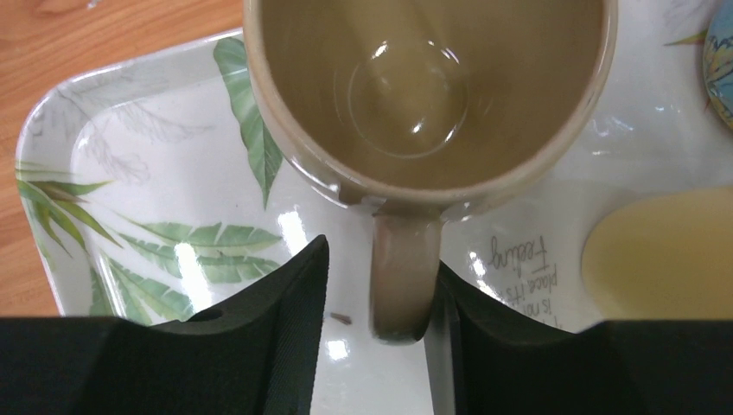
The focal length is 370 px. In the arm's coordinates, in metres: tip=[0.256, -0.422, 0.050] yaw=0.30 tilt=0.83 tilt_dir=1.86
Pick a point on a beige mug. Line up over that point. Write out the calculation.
Beige mug: at (432, 86)
Spot straight below the gripper: (371, 257)
Offset right in the image ~ 0.025 m
Offset up in the image ~ 0.071 m
Image right, in the arm's axes = (cos(yaw), sin(yaw)) = (cos(0.30), sin(0.30)) = (0.955, 0.296)
Image up, in the arm's axes = (-sin(yaw), cos(yaw)) = (-0.296, 0.955)
Move = offset right * image right + offset up * image up = 0.025 * (0.955, 0.296) + 0.071 * (-0.296, 0.955) = (0.003, 0.075) m
New position = tip + move = (0.256, -0.422) + (0.003, 0.075) = (0.259, -0.347) m
Length of the move = sqrt(0.003**2 + 0.075**2) = 0.075 m
Lined up before the move (within 0.02 m)? 0.075 >= 0.02, so no
